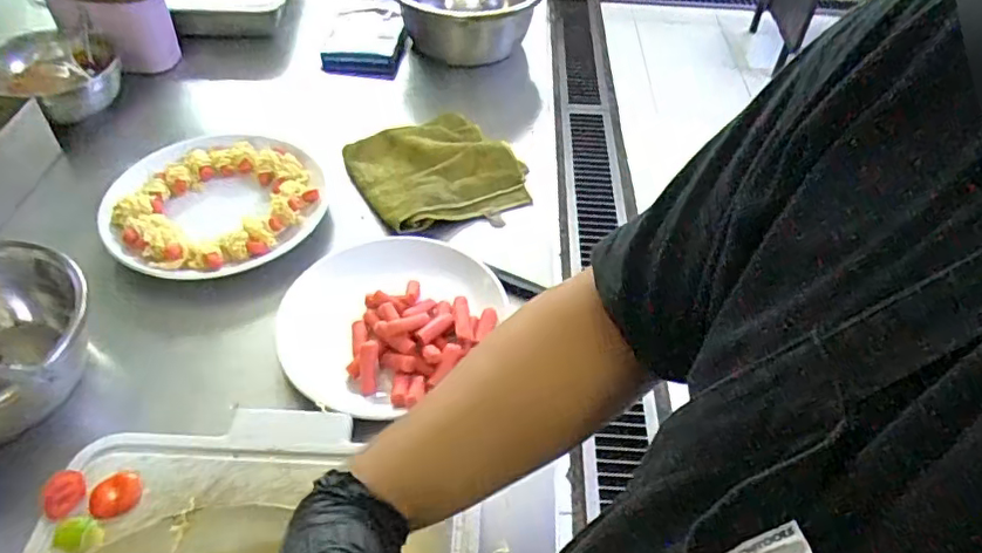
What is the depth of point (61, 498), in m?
0.525
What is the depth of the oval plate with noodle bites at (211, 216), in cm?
81.4
